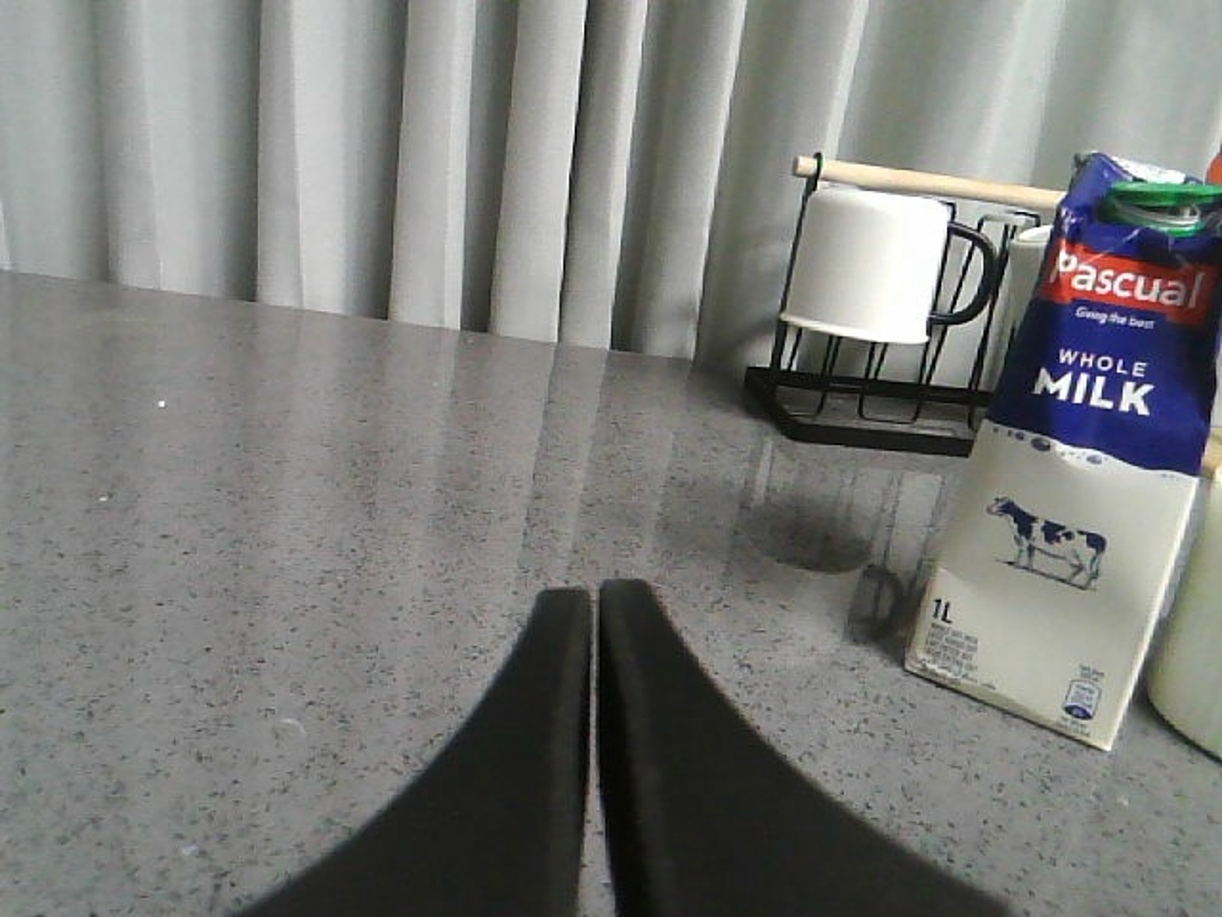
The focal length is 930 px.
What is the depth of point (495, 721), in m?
0.083
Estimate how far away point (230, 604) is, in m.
0.347
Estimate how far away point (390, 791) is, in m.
0.269
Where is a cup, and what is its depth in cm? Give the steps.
Pixel: (867, 258)
Endpoints: (879, 341), (905, 196)
Span in the image = √((905 - 879)² + (341 - 196)²) = 147 px
True span ≈ 8.9 cm
Distance from the camera = focal length × true span / span in the image = 930 × 8.9 / 147 = 56.3 cm
